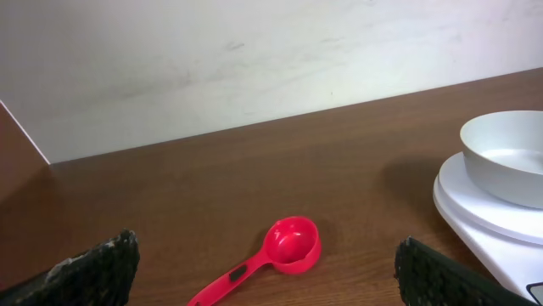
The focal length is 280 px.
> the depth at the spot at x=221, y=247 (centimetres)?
Close to 32.9 cm.
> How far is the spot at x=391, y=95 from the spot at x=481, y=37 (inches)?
About 7.9 in apart.
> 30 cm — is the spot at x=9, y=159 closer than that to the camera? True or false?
False
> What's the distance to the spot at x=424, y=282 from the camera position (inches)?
Roughly 3.2 in from the viewpoint.
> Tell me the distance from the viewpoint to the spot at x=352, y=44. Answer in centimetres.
I'd estimate 56.0 cm.
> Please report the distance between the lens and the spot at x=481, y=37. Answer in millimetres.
I'd estimate 556 mm.
